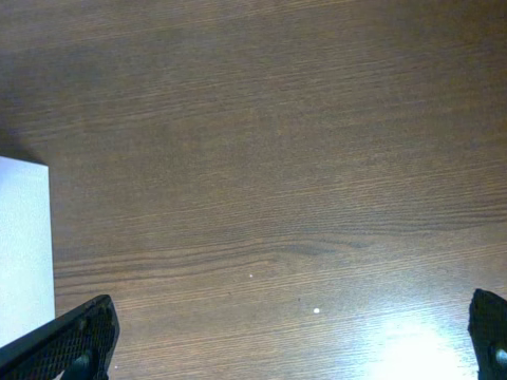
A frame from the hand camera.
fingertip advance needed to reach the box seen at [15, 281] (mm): 169
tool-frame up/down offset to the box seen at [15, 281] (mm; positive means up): -131
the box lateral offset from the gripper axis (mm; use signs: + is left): 240
